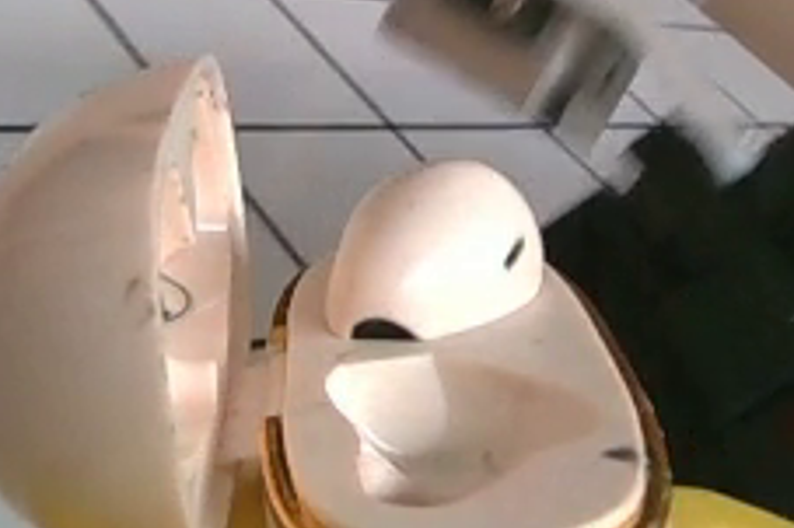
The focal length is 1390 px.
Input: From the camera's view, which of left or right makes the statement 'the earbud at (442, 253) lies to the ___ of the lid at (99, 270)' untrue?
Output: left
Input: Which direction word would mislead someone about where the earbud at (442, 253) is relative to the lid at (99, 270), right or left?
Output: left
